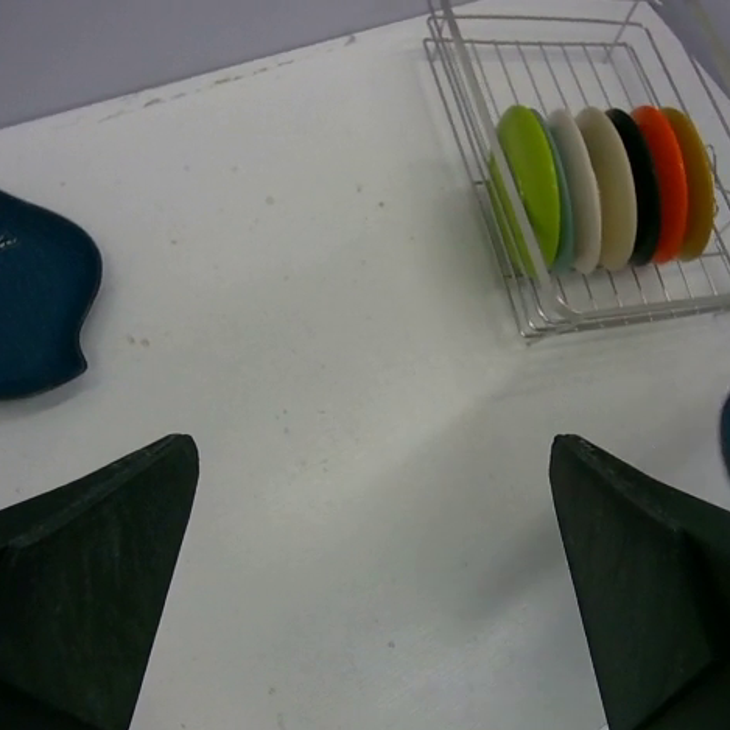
Would a gripper starting at the right edge of the image have less or more risk of hitting the green plate at (523, 139) than one at the left edge?
(A) less
(B) more
(B) more
To slide the green plate at (523, 139) to the horizontal centre of the photo, which way should it move, right or left?
(A) right
(B) left
(B) left
